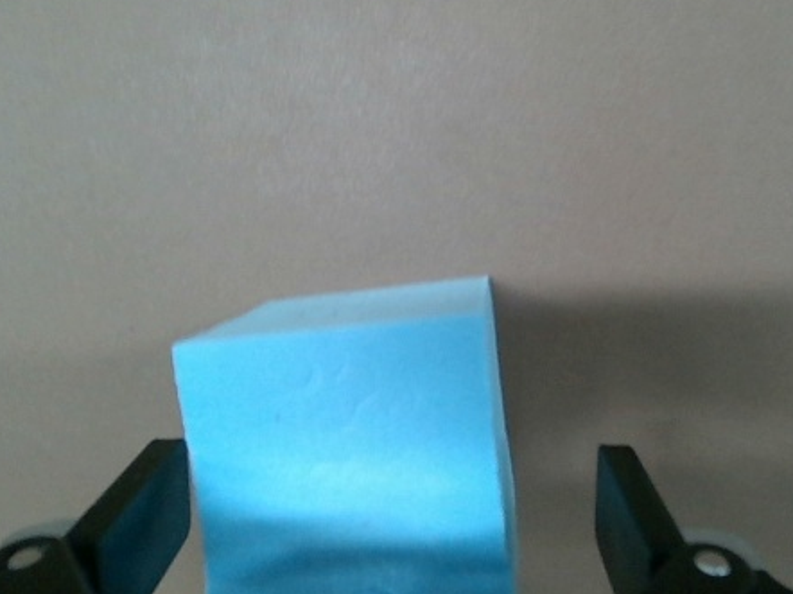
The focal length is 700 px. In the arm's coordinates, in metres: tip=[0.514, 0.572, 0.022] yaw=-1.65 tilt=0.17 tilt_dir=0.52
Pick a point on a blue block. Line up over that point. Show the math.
Blue block: pixel (345, 431)
Going straight down, the gripper lands at: (398, 458)
Gap right in the image ≈ -0.004 m
Gap up in the image ≈ 0.017 m
Image right, in the arm's axes = (cos(yaw), sin(yaw)) = (cos(-1.65), sin(-1.65)) = (-0.079, -0.997)
Image up, in the arm's axes = (-sin(yaw), cos(yaw)) = (0.997, -0.079)
Move = gap right · image right + gap up · image up = -0.004 · (-0.079, -0.997) + 0.017 · (0.997, -0.079) = (0.017, 0.003) m
New position = tip + move = (0.514, 0.572) + (0.017, 0.003) = (0.531, 0.575) m
Length of the move = √(0.017² + 0.003²) = 0.017 m
Lined up before the move (within 0.02 m)? 0.017 < 0.02, so yes
